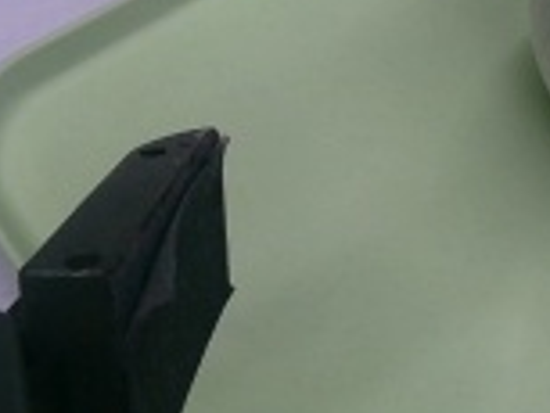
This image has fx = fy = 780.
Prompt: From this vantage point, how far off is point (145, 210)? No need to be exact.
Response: Approximately 3 inches.

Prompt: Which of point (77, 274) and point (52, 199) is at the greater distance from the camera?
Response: Point (52, 199).

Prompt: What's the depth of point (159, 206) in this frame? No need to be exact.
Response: Approximately 3 inches.

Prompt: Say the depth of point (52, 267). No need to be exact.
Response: Approximately 3 inches.

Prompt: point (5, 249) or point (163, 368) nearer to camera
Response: Point (163, 368).

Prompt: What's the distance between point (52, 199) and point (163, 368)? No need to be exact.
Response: Approximately 7 inches.

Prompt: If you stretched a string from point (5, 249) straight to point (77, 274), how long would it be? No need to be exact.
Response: Approximately 6 inches.

